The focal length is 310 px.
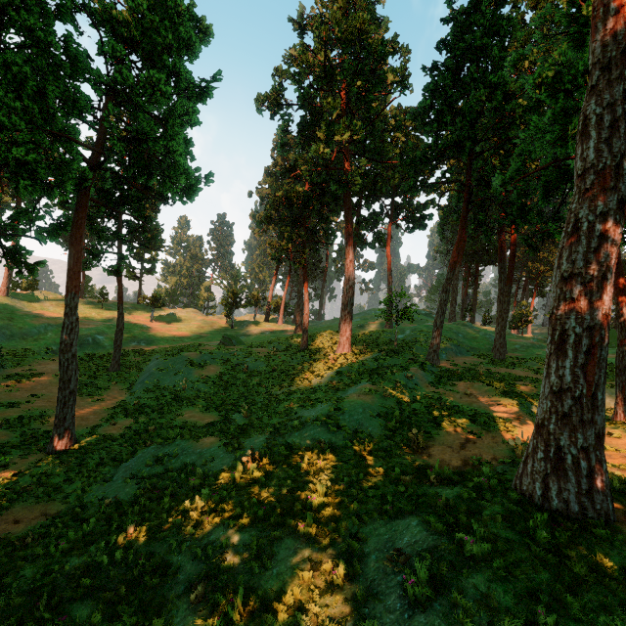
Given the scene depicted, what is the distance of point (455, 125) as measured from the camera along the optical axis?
24594 millimetres

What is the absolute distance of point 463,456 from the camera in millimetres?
10602

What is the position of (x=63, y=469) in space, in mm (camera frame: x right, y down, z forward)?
(-10773, 6767, 13492)

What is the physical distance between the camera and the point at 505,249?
36.1 m

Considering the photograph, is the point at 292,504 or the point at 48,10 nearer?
the point at 292,504

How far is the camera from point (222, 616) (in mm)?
5945

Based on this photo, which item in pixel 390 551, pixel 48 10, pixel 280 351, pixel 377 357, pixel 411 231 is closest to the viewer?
pixel 390 551

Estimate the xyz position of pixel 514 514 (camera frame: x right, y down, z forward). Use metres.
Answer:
(4.15, 4.13, 6.43)

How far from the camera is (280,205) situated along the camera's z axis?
32.7 meters

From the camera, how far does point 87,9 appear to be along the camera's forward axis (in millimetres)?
14359

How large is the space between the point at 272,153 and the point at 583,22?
5178 cm

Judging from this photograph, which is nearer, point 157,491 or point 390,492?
point 390,492

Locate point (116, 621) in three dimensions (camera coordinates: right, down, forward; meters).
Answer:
(-4.17, 6.57, 6.66)

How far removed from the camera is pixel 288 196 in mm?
28969

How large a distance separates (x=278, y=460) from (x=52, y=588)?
20.9ft

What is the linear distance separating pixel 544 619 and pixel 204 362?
26.6m

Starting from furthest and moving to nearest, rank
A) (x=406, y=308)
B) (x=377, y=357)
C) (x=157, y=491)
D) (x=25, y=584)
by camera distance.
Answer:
(x=406, y=308) > (x=377, y=357) > (x=157, y=491) > (x=25, y=584)

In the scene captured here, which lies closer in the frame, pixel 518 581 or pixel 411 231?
pixel 518 581

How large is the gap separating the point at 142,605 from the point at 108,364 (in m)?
27.1

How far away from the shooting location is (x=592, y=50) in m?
7.26

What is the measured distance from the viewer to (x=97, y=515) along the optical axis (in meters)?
10.3

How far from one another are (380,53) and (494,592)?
33.6 meters

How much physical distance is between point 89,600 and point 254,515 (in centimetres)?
399
